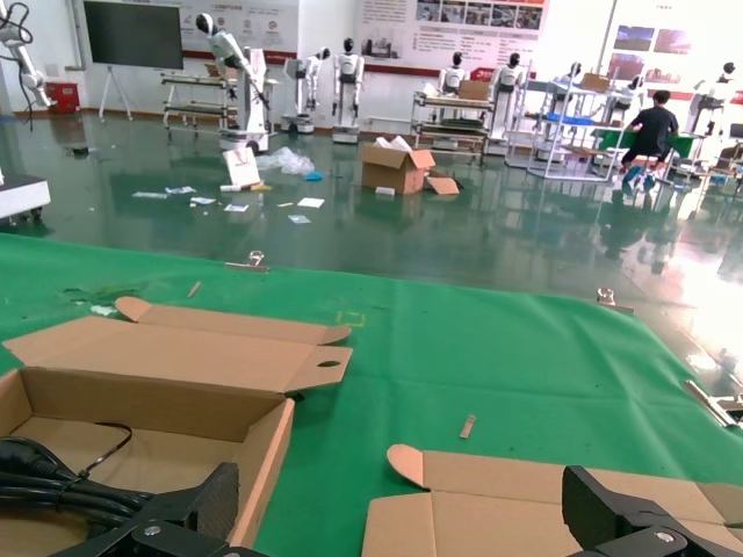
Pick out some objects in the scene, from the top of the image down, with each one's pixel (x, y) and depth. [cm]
- black display screen: [120, 34], 579.1 cm
- white humanoid robot: [348, 66], 584.4 cm
- white humanoid robot: [304, 73], 596.7 cm
- white humanoid robot: [451, 79], 564.3 cm
- white humanoid robot: [506, 81], 541.7 cm
- open brown cardboard box: [469, 89], 559.5 cm
- red box: [65, 95], 583.1 cm
- white humanoid robot: [560, 102], 498.4 cm
- white humanoid robot: [707, 109], 483.9 cm
- white humanoid robot: [250, 130], 527.9 cm
- clear plastic bag: [285, 159], 486.8 cm
- open brown cardboard box: [401, 171], 420.2 cm
- white humanoid robot: [19, 194], 264.2 cm
- cardboard box on floor: [199, 390], 39.3 cm
- black cable bundle: [31, 476], 32.0 cm
- open brown cardboard box: [473, 505], 35.2 cm

